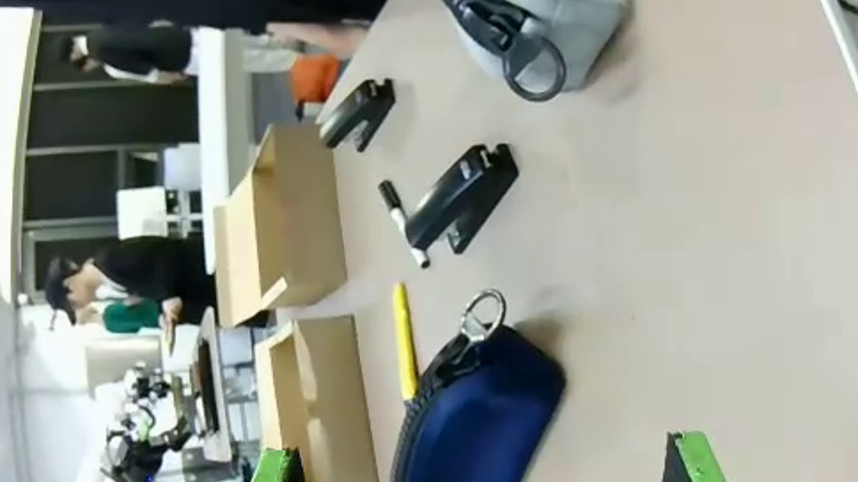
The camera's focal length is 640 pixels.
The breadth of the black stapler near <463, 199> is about 2.0 inches.
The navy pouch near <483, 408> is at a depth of 17.9 inches.
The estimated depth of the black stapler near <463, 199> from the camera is 20.1 inches.
